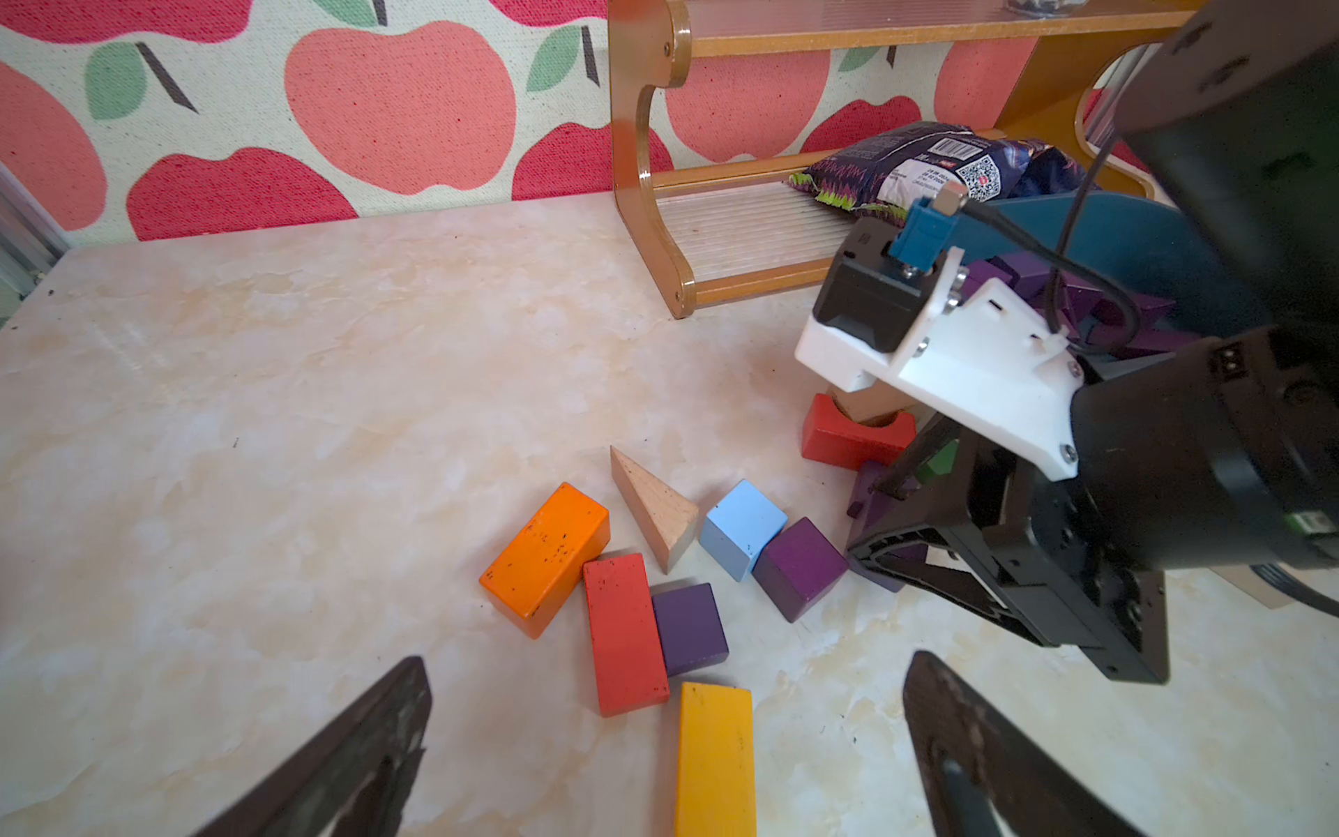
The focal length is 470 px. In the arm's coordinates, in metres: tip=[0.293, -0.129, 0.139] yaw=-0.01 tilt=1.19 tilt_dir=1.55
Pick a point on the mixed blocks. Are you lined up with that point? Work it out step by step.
Mixed blocks: at (623, 630)
Going straight down, the gripper lands at: (648, 763)
Offset right in the image ≈ -0.012 m
Offset up in the image ≈ 0.044 m
Image right, in the arm's axes = (cos(yaw), sin(yaw)) = (cos(-0.01), sin(-0.01)) = (1.000, -0.010)
Image up, in the arm's axes = (-sin(yaw), cos(yaw)) = (0.010, 1.000)
Move = offset right × image right + offset up × image up = -0.012 × (1.000, -0.010) + 0.044 × (0.010, 1.000) = (-0.012, 0.044) m
Target = tip + move = (0.293, -0.129) + (-0.012, 0.044) = (0.281, -0.085) m
Distance to move = √((-0.012)² + 0.044²) = 0.046 m
Lined up (within 0.02 m)? 0.046 ≥ 0.02, so no
